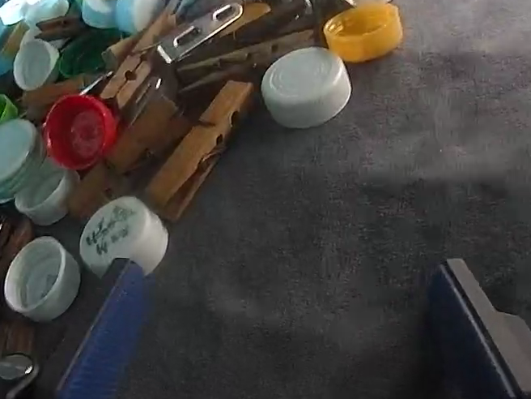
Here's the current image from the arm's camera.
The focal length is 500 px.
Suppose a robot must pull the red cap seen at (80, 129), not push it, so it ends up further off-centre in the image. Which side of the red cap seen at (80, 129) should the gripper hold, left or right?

Left

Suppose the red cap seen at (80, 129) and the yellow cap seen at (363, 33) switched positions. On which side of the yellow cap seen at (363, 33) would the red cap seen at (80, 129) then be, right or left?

Right

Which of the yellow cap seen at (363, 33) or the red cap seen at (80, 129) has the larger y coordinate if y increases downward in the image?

The red cap

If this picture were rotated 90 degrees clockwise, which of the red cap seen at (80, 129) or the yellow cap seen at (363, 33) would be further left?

The red cap

